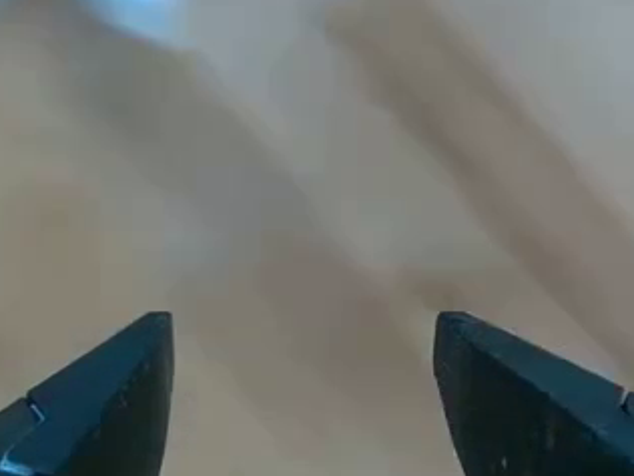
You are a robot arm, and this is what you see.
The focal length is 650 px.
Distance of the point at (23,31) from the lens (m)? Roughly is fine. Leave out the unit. 0.16
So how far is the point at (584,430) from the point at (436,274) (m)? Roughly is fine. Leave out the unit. 0.10
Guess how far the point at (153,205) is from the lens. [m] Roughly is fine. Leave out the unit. 0.16
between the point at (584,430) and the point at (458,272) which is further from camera point at (458,272)
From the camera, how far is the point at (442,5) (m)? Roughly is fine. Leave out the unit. 0.17
